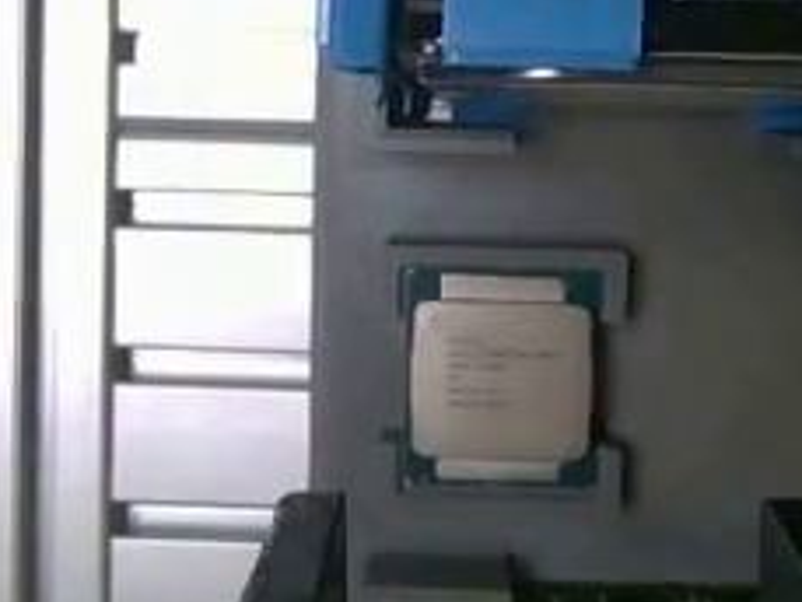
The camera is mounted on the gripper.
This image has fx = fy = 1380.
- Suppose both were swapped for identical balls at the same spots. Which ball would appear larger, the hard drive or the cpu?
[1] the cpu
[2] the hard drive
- [2] the hard drive
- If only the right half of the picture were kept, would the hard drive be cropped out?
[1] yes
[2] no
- [2] no
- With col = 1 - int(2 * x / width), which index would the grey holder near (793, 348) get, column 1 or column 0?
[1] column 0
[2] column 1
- [1] column 0
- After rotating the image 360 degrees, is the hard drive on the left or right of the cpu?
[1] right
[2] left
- [1] right
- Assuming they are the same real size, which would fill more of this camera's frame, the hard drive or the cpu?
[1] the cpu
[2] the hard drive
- [2] the hard drive
